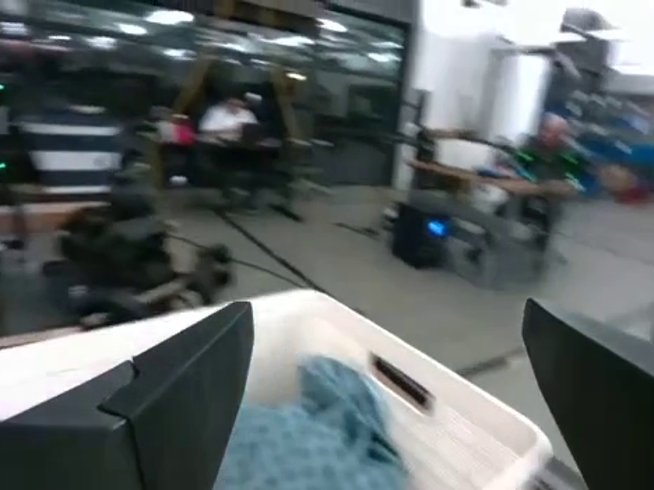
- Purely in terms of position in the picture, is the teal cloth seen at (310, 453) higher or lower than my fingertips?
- In the picture, the teal cloth seen at (310, 453) appears lower than the fingertips.
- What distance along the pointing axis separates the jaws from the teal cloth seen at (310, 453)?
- The fingertips would draw even with the teal cloth after a forward move of 0.20 m.
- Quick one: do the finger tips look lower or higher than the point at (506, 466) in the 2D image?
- In the 2D image, the finger tips appear higher than the point at (506, 466).
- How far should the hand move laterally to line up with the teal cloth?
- The off-center distance of the teal cloth from the gripper centerline is 0.05 m left.
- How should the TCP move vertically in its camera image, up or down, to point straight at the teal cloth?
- In the wrist camera image, pointing straight at the teal cloth requires the gripper to move down.
